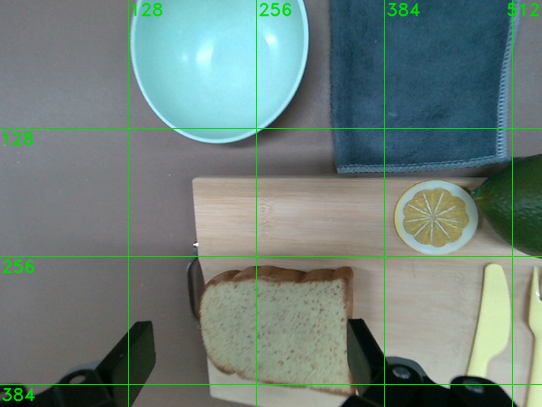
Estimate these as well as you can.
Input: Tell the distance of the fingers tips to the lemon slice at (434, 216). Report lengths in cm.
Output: 16.6 centimetres away.
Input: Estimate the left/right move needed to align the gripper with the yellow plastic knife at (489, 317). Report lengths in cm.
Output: Best guess: 18.1 centimetres to the right.
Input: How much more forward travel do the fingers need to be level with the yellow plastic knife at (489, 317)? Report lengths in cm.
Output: Roughly 8.5 centimetres.
